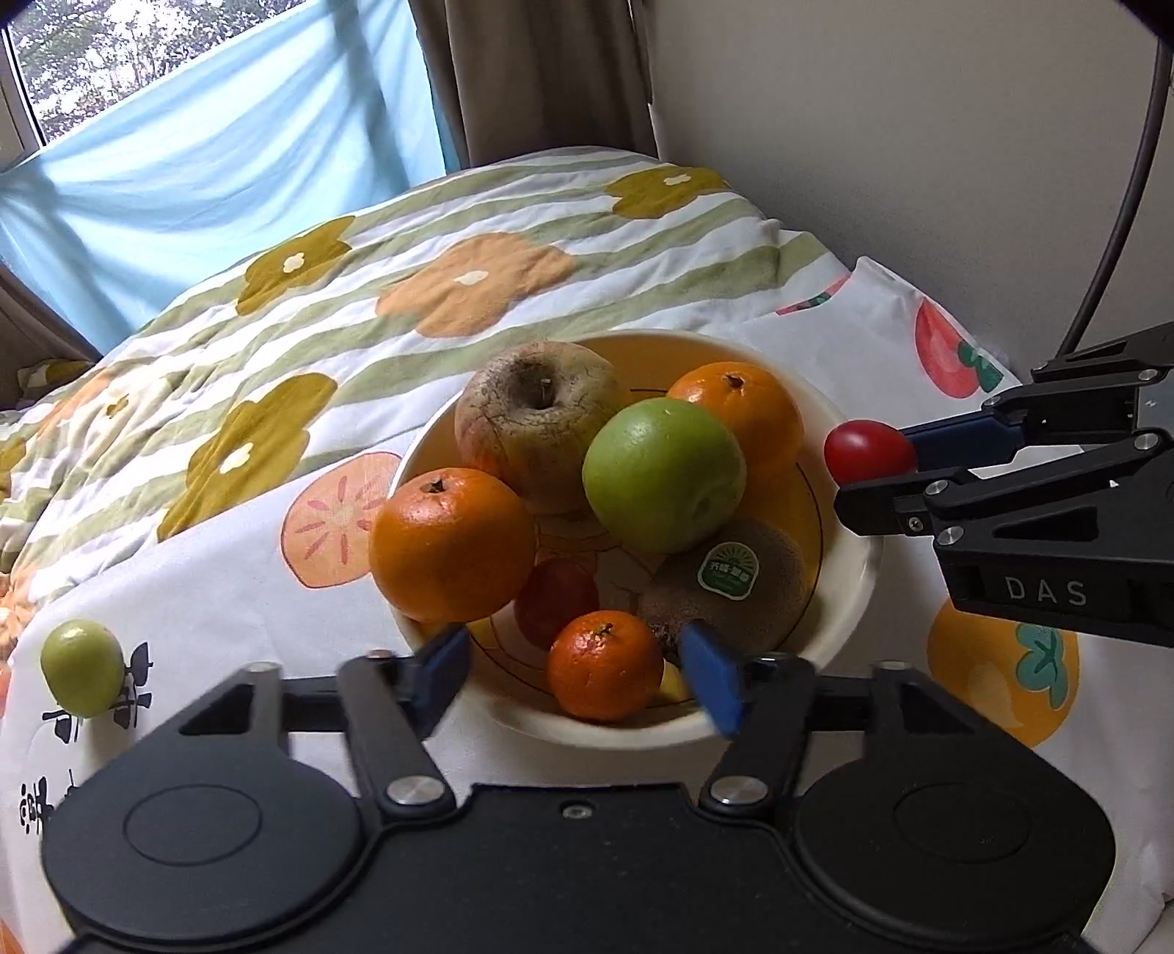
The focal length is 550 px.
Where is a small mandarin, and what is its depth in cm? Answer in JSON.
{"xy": [604, 664], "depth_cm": 16.0}
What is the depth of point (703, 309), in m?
0.612
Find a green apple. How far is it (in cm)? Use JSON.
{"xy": [664, 473], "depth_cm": 16.5}
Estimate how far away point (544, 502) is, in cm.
20.6
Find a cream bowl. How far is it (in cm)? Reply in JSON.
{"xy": [855, 613], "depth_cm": 16.4}
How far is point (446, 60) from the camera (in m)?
0.959
